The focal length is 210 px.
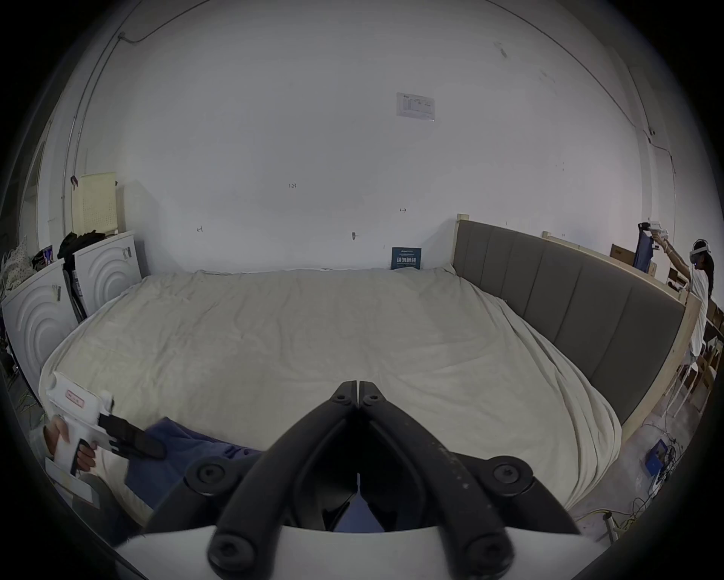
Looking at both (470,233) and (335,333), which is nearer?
(335,333)

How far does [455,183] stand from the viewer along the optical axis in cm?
108.3

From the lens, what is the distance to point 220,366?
415 mm

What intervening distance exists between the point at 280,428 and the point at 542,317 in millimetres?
728

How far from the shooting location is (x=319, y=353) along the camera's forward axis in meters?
0.498

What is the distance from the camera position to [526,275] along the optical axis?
1.882ft

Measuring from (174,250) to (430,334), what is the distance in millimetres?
1608

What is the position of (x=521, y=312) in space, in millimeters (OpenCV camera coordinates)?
(537, 74, 590)

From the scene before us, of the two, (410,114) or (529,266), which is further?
(410,114)

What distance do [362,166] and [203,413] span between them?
1203 mm

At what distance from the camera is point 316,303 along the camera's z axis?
0.752 meters

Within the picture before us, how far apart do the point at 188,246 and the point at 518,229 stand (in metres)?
2.241

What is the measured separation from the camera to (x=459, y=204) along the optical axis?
1132 millimetres

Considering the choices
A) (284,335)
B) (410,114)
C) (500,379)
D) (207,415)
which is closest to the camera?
(207,415)

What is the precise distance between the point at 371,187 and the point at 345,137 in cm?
32.0

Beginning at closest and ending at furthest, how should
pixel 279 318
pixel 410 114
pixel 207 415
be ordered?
pixel 207 415
pixel 279 318
pixel 410 114

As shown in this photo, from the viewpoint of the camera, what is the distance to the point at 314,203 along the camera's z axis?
3.551ft

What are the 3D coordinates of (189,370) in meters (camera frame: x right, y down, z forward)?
(-0.413, 0.192, 0.380)

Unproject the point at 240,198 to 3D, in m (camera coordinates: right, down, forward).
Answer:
(-0.697, -0.529, 1.023)

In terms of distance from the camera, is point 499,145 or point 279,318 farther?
point 499,145

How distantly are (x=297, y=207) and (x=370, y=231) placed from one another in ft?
1.392

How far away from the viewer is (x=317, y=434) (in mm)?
64

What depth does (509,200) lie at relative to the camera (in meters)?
1.124
